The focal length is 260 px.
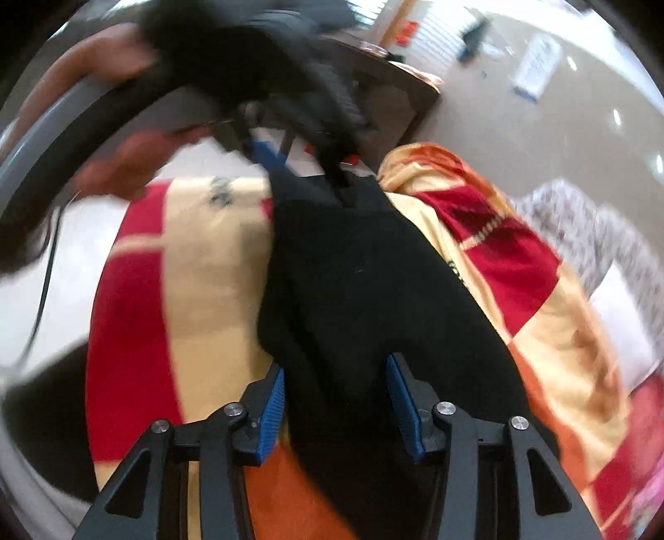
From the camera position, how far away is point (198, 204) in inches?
6.50

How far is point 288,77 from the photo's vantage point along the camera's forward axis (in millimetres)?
91

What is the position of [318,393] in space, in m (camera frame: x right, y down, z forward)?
(-0.007, 0.045, 0.110)

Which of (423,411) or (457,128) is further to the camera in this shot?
(457,128)

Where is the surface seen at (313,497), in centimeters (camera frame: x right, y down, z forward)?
(-0.9, 8.9, 8.6)

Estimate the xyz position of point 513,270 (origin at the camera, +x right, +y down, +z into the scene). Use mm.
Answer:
(231, -31, 269)

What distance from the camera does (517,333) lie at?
222mm

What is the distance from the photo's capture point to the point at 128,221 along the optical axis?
0.132m

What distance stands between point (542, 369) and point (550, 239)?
764 mm

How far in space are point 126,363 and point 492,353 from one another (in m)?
0.198

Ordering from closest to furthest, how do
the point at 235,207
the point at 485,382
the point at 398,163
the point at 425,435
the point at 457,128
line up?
1. the point at 425,435
2. the point at 485,382
3. the point at 235,207
4. the point at 398,163
5. the point at 457,128

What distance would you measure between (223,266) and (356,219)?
9.3 centimetres

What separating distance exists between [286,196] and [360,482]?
17.9 cm

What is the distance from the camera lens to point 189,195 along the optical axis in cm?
16.7

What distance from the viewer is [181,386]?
3.75 inches

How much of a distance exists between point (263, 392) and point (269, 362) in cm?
3.3

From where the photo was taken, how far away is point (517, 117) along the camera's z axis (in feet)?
2.778

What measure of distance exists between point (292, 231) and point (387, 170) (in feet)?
1.367

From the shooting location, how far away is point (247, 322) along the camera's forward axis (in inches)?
5.04

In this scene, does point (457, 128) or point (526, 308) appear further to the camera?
point (457, 128)

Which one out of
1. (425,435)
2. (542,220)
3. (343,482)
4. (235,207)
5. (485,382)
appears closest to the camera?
(425,435)

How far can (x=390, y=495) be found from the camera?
0.291 ft
